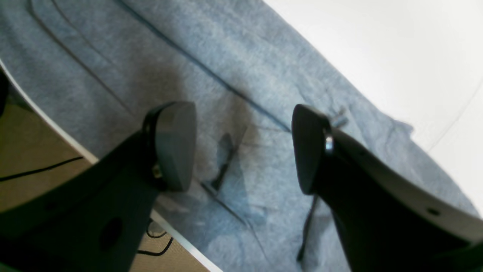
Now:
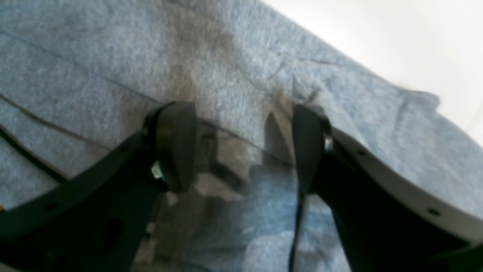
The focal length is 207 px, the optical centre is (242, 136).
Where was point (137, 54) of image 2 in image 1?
[237, 65]
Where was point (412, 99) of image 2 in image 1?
[398, 126]
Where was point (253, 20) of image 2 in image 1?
[312, 60]
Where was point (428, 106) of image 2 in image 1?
[407, 132]
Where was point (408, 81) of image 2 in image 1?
[395, 115]
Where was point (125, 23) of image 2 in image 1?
[234, 45]
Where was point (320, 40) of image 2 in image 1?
[348, 80]
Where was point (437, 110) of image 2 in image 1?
[411, 136]
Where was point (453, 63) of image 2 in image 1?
[421, 109]
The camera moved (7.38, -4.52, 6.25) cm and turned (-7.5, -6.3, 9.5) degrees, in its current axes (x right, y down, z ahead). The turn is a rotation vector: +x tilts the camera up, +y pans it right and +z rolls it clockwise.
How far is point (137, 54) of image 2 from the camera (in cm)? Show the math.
In image 1: (237, 65)
Lens distortion: small
With the camera's turn undone = (237, 65) rotated by (7.5, 6.3, -9.5) degrees = (245, 33)
Parallax in x = 245 - 137 = 108 px
Pixels from centre = 245 - 242 = 3 px
Depth = (focal length * move right - pixels from centre * move ahead) / parallax = (207 * 7.38 - 3 * 6.25) / 108 = (1527.66 - 18.75) / 108 = 1508.91 / 108 = 14.0 cm
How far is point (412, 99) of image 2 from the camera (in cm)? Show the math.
In image 1: (398, 126)
Lens distortion: small
With the camera's turn undone = (398, 126) rotated by (7.5, 6.3, -9.5) degrees = (435, 65)
Parallax in y = 65 - 99 = -34 px
Pixels from centre = 65 - 136 = -71 px
Depth = (focal length * move down - pixels from centre * move ahead) / parallax = (207 * (-4.52) - (-71) * 6.25) / (-34) = (-935.64 - (-443.75)) / (-34) = -491.89 / (-34) = 14.5 cm
